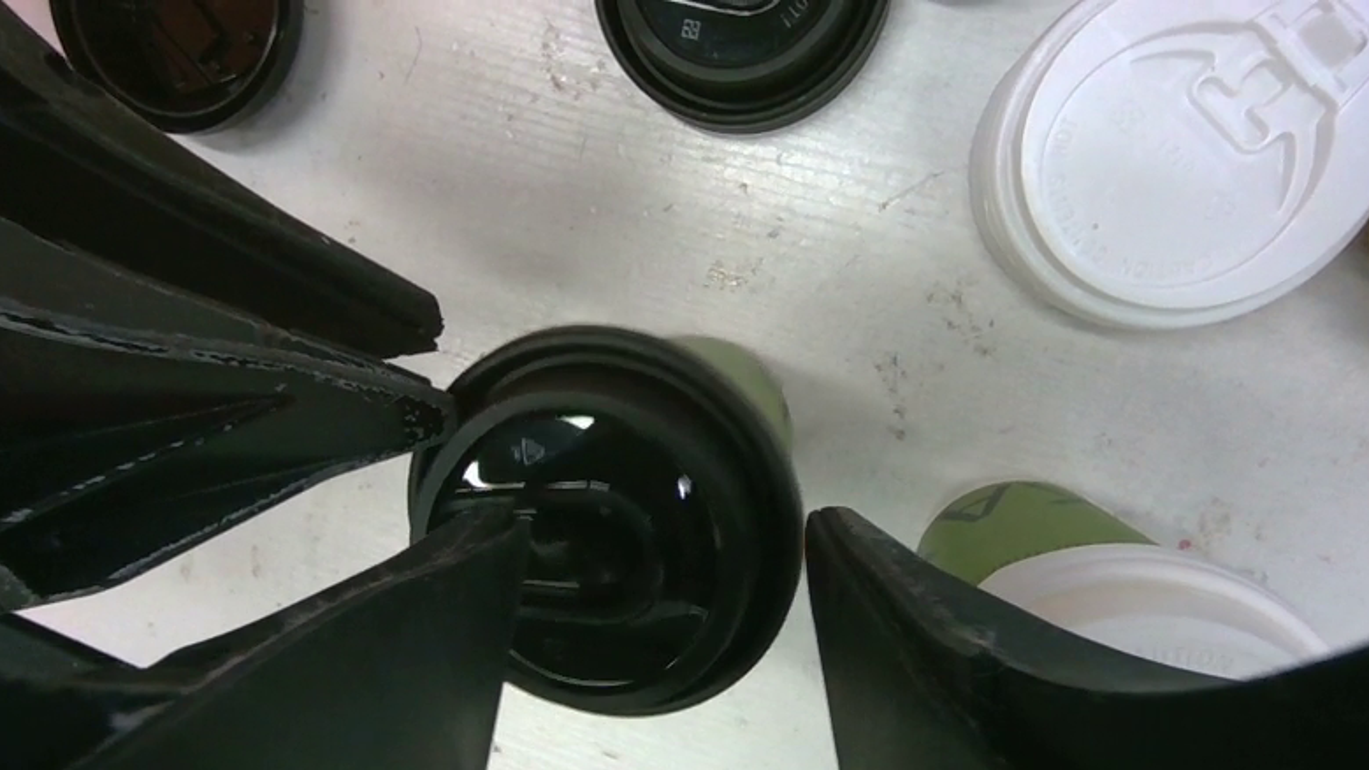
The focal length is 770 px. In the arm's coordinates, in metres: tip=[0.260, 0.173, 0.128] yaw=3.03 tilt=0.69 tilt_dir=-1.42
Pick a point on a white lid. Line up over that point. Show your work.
White lid: at (1166, 607)
Spot straight below the gripper: (660, 514)
Offset right in the picture ≈ 0.095 m
Offset up in the picture ≈ -0.015 m
Picture right, in the arm's axes = (cos(yaw), sin(yaw)) = (cos(3.03), sin(3.03)) = (-0.994, 0.111)
Picture up, in the arm's axes = (-sin(yaw), cos(yaw)) = (-0.111, -0.994)
Move = offset right · picture right + offset up · picture up = 0.095 · (-0.994, 0.111) + (-0.015) · (-0.111, -0.994) = (-0.093, 0.025) m
Target = tip + move = (0.260, 0.173) + (-0.093, 0.025) = (0.167, 0.198) m
Distance to move = √((-0.093)² + 0.025²) = 0.096 m
Lined up to begin with (within 0.02 m)? 0.096 ≥ 0.02, so no
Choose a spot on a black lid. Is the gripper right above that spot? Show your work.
Black lid: at (612, 438)
Spot straight below the gripper: (660, 514)
Offset right in the picture ≈ -0.009 m
Offset up in the picture ≈ 0.015 m
Picture right, in the arm's axes = (cos(yaw), sin(yaw)) = (cos(3.03), sin(3.03)) = (-0.994, 0.111)
Picture up, in the arm's axes = (-sin(yaw), cos(yaw)) = (-0.111, -0.994)
Move = offset right · picture right + offset up · picture up = -0.009 · (-0.994, 0.111) + 0.015 · (-0.111, -0.994) = (0.007, -0.016) m
Target = tip + move = (0.260, 0.173) + (0.007, -0.016) = (0.267, 0.157) m
Distance to move = √(0.007² + (-0.016)²) = 0.017 m
Lined up (within 0.02 m)? 0.017 < 0.02, so yes
